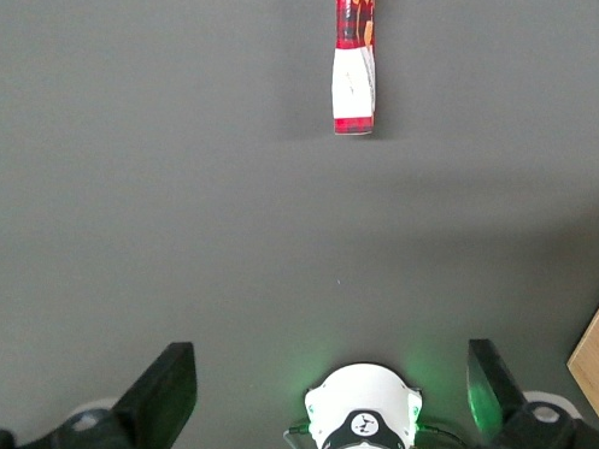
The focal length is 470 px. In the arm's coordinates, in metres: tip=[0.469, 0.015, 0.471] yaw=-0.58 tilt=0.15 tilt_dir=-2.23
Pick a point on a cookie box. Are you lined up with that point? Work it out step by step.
Cookie box: pixel (353, 43)
Going straight down, the gripper lands at: (355, 121)
Offset right in the picture: about 0.002 m
Offset up in the picture: about 0.097 m
Picture right, in the arm's axes = (cos(yaw), sin(yaw)) = (cos(-0.58), sin(-0.58)) = (0.836, -0.548)
Picture up, in the arm's axes = (-sin(yaw), cos(yaw)) = (0.548, 0.836)
Move = offset right * picture right + offset up * picture up = 0.002 * (0.836, -0.548) + 0.097 * (0.548, 0.836) = (0.055, 0.080) m
New position = tip + move = (0.469, 0.015) + (0.055, 0.080) = (0.524, 0.095) m
Length of the move = sqrt(0.055^2 + 0.080^2) = 0.097 m
Lined up (within 0.02 m)? 0.097 >= 0.02, so no
